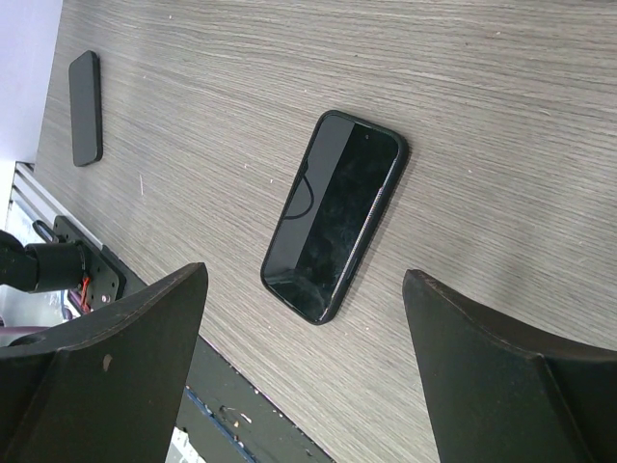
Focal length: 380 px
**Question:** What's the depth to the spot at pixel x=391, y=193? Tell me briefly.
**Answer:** Close to 257 millimeters.

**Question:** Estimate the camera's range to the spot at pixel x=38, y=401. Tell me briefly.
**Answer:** Approximately 59 millimeters.

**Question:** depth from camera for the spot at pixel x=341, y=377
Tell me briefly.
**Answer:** Close to 281 millimeters.

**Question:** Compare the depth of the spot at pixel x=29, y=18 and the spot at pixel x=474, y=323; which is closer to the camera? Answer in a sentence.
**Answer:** The spot at pixel x=474, y=323 is in front.

